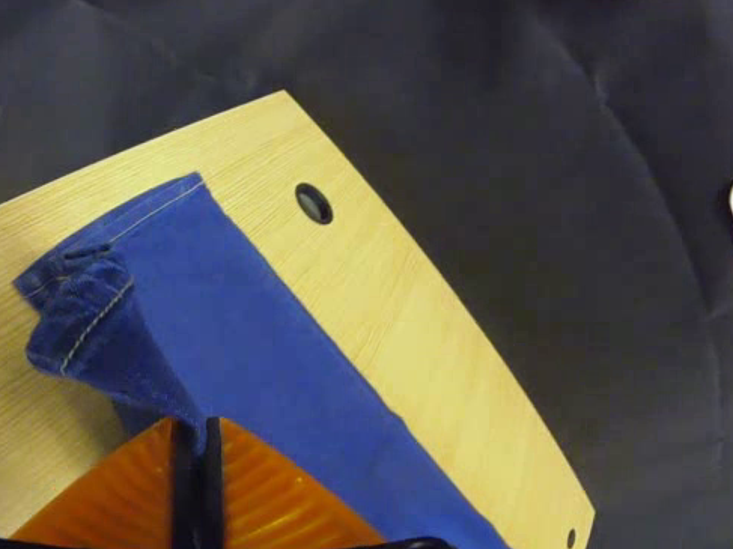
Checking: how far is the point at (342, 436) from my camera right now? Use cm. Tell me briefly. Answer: The point at (342, 436) sits 41.2 centimeters from the camera.
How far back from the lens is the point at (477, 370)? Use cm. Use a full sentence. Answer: Relative to the camera, the point at (477, 370) sits at a depth of 69.3 centimeters.
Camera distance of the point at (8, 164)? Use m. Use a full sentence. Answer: From the viewpoint of this photo, the point at (8, 164) is 0.598 meters away.
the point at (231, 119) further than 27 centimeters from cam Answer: yes
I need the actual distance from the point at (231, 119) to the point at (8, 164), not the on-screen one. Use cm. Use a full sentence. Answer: The actual distance between the point at (231, 119) and the point at (8, 164) is close to 42.5 centimeters.
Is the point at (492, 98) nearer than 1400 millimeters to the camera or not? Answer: yes
